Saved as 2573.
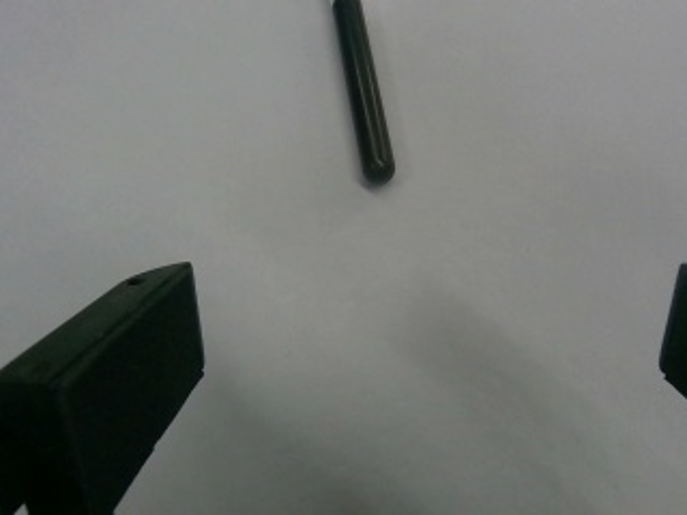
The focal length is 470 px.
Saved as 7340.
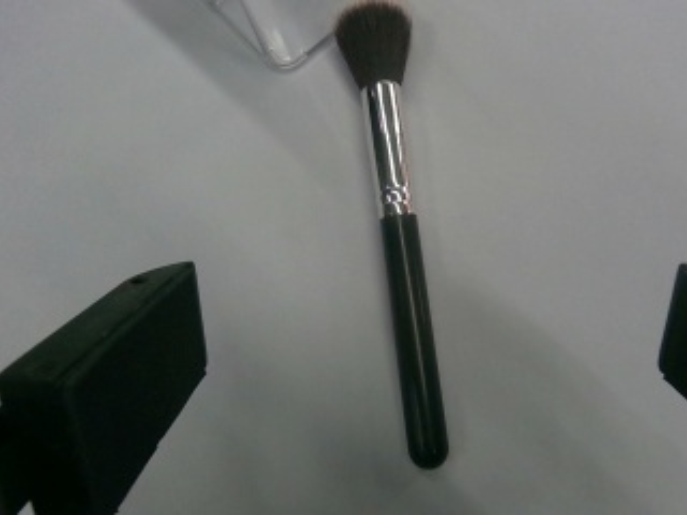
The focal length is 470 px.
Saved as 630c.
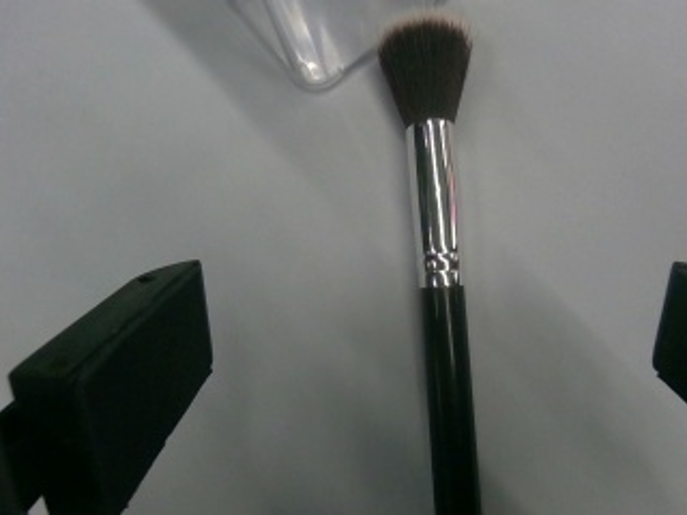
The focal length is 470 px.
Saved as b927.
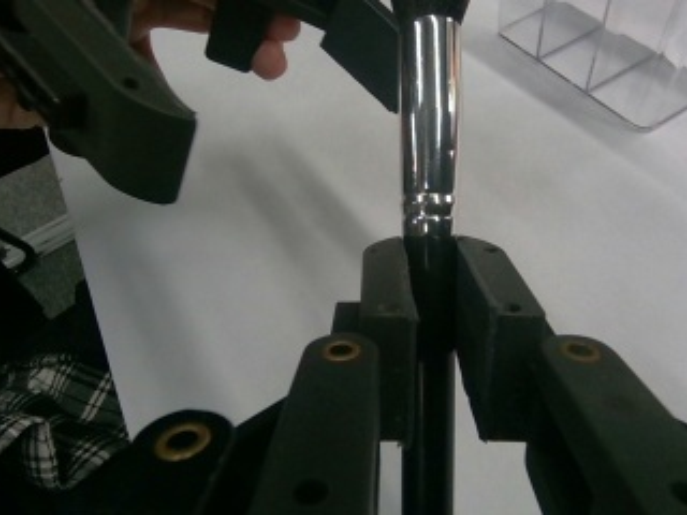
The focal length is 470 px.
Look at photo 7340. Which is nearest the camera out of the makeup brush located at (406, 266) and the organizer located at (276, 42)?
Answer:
The makeup brush.
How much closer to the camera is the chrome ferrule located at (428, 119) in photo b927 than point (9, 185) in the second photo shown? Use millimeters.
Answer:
93 mm.
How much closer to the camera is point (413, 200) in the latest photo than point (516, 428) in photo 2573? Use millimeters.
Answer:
56 mm.
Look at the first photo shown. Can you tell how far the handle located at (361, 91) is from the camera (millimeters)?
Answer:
170 mm.
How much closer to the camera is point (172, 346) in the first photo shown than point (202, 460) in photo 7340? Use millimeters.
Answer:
63 mm.
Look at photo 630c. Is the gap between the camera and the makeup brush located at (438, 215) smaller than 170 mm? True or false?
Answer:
True.
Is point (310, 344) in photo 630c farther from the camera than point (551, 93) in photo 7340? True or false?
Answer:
False.
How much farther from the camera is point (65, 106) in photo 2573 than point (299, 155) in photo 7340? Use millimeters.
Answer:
25 mm.
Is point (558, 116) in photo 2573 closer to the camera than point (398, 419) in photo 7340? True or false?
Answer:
False.
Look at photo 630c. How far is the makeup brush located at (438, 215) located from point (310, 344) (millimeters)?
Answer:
52 mm.
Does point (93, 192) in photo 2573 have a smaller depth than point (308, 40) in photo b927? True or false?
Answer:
True.
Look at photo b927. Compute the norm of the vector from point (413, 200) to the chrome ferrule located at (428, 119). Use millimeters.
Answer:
15 mm.
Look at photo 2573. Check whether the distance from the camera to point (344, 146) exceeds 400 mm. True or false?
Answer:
False.
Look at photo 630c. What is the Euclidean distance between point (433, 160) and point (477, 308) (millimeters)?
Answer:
44 mm.
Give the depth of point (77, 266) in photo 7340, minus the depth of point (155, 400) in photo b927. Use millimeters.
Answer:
-48 mm.
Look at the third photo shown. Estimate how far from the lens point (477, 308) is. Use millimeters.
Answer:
129 mm.
